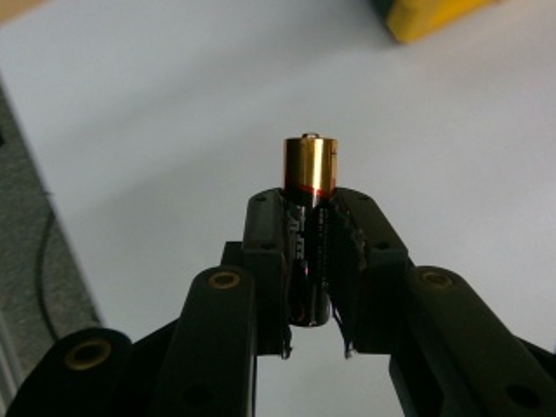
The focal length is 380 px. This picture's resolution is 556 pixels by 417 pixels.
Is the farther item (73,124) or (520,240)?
(73,124)

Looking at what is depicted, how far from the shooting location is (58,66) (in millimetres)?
256

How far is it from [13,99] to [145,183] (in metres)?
0.112

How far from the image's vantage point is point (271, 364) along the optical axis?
23.3cm

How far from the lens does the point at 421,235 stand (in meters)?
0.234

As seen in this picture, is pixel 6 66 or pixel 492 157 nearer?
pixel 492 157

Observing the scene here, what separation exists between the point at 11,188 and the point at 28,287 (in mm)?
242

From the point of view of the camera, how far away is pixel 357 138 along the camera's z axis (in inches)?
9.43

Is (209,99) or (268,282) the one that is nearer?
(268,282)

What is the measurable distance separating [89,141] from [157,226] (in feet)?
0.246

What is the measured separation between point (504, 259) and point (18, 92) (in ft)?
1.107

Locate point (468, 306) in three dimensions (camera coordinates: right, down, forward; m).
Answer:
(0.033, 0.017, 0.065)

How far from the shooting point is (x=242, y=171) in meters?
0.243

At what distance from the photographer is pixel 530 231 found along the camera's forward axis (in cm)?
23.0

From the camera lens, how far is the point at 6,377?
0.878m

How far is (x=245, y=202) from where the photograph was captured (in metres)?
0.241

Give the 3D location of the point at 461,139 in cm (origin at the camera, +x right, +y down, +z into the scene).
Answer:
(11.4, -4.3, 23.6)

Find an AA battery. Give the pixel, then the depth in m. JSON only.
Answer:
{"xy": [306, 226], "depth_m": 0.093}
